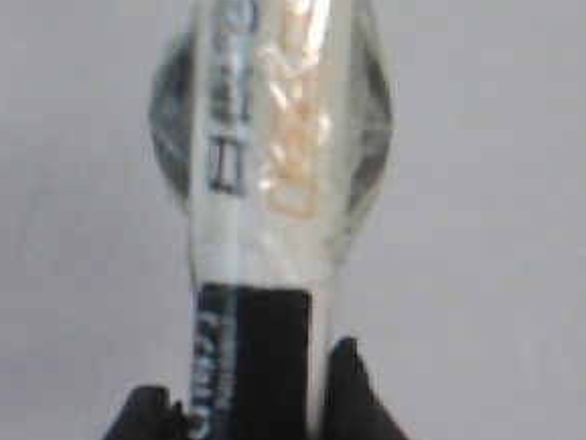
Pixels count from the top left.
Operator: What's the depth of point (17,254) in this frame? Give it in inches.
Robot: That's 8.9 inches.
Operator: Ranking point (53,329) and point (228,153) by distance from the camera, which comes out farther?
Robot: That's point (53,329).
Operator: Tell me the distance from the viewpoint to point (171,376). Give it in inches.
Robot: It's 9.4 inches away.
